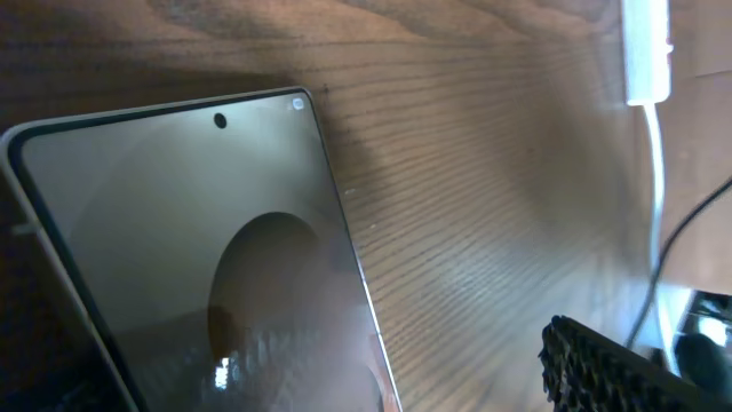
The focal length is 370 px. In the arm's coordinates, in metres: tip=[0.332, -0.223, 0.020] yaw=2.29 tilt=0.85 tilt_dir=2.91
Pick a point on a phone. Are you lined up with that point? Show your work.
Phone: at (176, 193)
Going straight down, the gripper lands at: (297, 311)
Error right in the image: about -0.039 m
Error up in the image: about 0.036 m
Image right, in the arm's axes = (cos(yaw), sin(yaw)) = (cos(2.29), sin(2.29)) = (-0.659, 0.752)
Image up, in the arm's axes = (-sin(yaw), cos(yaw)) = (-0.752, -0.659)
Move = error right * image right + error up * image up = -0.039 * (-0.659, 0.752) + 0.036 * (-0.752, -0.659) = (-0.001, -0.053) m
Target = tip + move = (0.332, -0.223) + (-0.001, -0.053) = (0.331, -0.276) m
Distance to move = sqrt((-0.001)^2 + (-0.053)^2) = 0.053 m
Lined up (within 0.02 m)? 0.053 >= 0.02, so no
